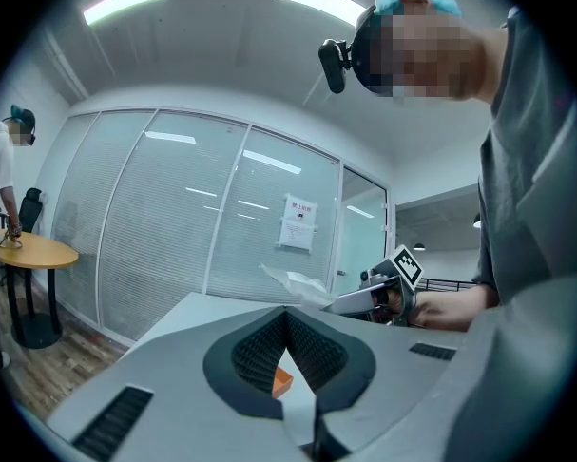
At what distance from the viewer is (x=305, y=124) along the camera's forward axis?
1.47m

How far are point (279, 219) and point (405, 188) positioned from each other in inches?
78.24

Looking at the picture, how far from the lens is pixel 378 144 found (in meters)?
1.89

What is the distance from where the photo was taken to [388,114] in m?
1.60

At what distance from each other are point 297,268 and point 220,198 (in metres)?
0.90

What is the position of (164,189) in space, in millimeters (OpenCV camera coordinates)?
(-1034, -350, 958)

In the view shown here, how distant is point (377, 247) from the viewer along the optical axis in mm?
1708

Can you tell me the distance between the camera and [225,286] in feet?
3.45

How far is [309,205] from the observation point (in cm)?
136.5

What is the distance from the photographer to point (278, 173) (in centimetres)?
130.0

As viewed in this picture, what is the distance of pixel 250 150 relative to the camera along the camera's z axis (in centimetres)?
123.2

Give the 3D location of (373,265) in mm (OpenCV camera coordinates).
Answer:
(1073, 439, 1645)

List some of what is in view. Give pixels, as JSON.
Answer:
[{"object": "box", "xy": [281, 380]}]

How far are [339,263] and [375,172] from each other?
138.9cm

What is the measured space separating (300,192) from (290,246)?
0.53 metres

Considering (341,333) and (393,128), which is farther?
(393,128)

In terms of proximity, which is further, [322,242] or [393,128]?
[393,128]

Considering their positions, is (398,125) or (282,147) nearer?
(282,147)
